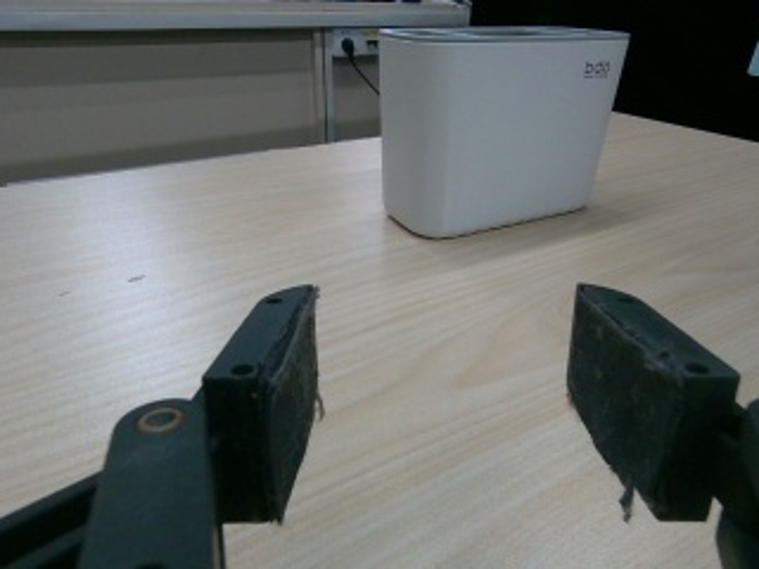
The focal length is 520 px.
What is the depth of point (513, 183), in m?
0.315
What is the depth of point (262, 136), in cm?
162.8
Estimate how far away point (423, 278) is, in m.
0.273
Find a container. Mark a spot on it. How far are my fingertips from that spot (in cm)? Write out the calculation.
Where the fingertips would meet: at (447, 318), depth ~ 11.4 cm
Container: at (501, 117), depth ~ 28.6 cm
Ahead = object depth - fingertip depth = 28.6 - 11.4 = 17.2 cm
Right of the fingertips ~ 4.5 cm
Down from the fingertips ~ -10.1 cm
Straight-line distance = sqrt(ahead**2 + right**2 + down**2) = sqrt(17.2**2 + 4.5**2 + (-10.1)**2) = 20.4 cm
